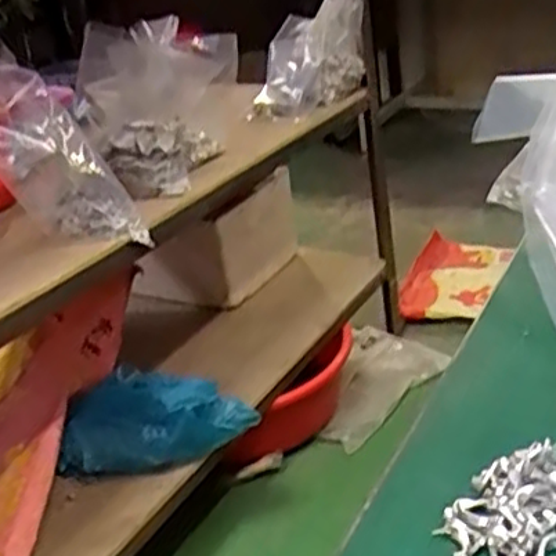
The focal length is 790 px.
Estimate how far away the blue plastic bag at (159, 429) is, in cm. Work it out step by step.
Opposite edges: (64, 425), (260, 416)
Physical size ≈ 28.9 cm
Size in pixels = √((260 - 64)² + (425 - 416)²) = 196 px
Distance from the camera = focal length · physical size / size in pixels = 790 · 28.9 / 196 = 116.5 cm
